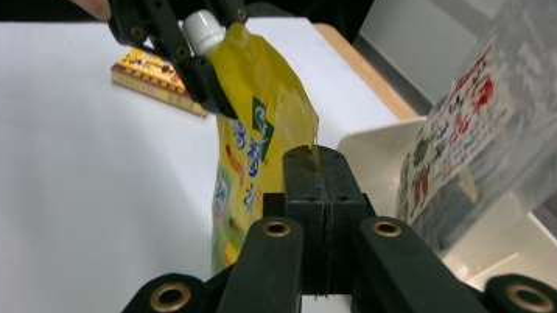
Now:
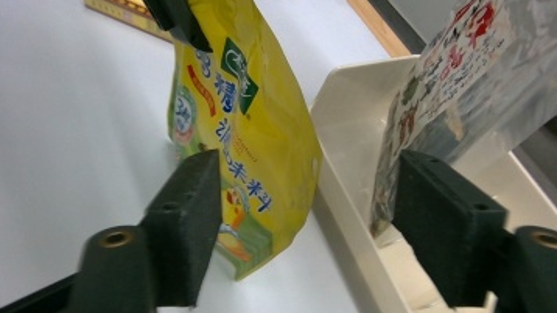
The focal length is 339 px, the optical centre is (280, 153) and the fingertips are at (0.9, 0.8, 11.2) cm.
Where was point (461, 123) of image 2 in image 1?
[475, 187]
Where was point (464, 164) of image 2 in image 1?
[484, 225]
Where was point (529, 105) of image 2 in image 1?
[539, 171]
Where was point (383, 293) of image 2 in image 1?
out of view
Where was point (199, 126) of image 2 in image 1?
[231, 201]
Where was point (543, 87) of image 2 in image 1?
[550, 156]
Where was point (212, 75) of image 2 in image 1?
[245, 144]
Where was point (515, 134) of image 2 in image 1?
[531, 198]
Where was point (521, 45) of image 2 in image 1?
[523, 117]
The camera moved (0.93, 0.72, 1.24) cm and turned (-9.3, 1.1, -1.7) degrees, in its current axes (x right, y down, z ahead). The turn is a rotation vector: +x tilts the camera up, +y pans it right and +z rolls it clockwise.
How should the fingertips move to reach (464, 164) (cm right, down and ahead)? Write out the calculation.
Match in image 1: (484, 225)
Lens distortion: small, but the shift is too small to rely on once the turn is undone
Depth: about 17.3 cm
Right of the camera = (x - centre x) * depth / focal length = (464 - 280) * 17.3 / 339 = 9.4 cm
Down from the camera = (y - centre y) * depth / focal length = (164 - 153) * 17.3 / 339 = 0.6 cm
Offset = (right, down, depth) - fingertips = (9.4, 0.6, 17.3) - (0.9, 0.8, 11.2) = (8.5, -0.2, 6.1) cm
If I closed now, would that point be between the fingertips? no
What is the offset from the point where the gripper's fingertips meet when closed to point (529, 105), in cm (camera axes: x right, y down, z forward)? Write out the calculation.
Match in image 1: (539, 171)
Lens distortion: small, but the shift is too small to rely on once the turn is undone
Depth: about 13.5 cm
Right of the camera: about 10.1 cm
Down from the camera: about -1.9 cm
Offset = (right, down, depth) - fingertips = (10.1, -1.9, 13.5) - (0.9, 0.8, 11.2) = (9.2, -2.7, 2.3) cm
If I closed now, would that point be between the fingertips? no
